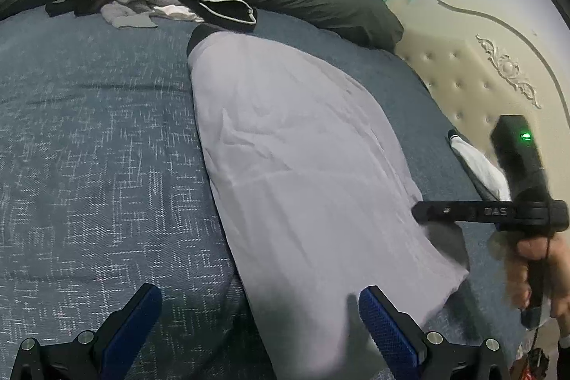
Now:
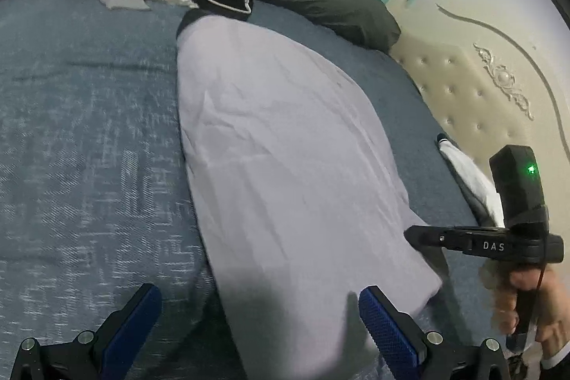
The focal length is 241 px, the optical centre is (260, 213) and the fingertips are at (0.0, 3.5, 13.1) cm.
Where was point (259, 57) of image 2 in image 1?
[269, 71]
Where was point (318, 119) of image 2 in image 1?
[331, 129]
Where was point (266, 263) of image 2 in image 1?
[289, 271]
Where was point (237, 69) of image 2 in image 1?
[252, 85]
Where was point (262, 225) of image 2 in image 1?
[285, 236]
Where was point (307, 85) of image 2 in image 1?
[319, 97]
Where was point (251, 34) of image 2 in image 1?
[261, 49]
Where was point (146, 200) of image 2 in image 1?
[174, 218]
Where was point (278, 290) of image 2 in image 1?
[299, 294]
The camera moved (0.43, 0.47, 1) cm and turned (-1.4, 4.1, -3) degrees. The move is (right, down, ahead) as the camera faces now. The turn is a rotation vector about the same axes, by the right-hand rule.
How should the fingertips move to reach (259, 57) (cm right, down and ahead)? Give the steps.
Same point in image 1: (269, 71)
Lens distortion: too large to triangulate
Depth by eye ≈ 19.4 cm
Right of the camera ≈ -0.1 cm
Down from the camera ≈ -14.8 cm
Offset = (right, down, depth) − fingertips = (-0.1, -14.8, 19.4) − (0.0, 3.5, 13.1) = (-0.1, -18.3, 6.3) cm
Would closing now pinch that exact spot? no
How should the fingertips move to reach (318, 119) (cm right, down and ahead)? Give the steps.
Same point in image 1: (331, 129)
Lens distortion: too large to triangulate
Depth by eye ≈ 18.0 cm
Right of the camera ≈ 4.6 cm
Down from the camera ≈ -7.5 cm
Offset = (right, down, depth) − fingertips = (4.6, -7.5, 18.0) − (0.0, 3.5, 13.1) = (4.6, -11.0, 4.9) cm
Would closing now pinch that exact spot? no
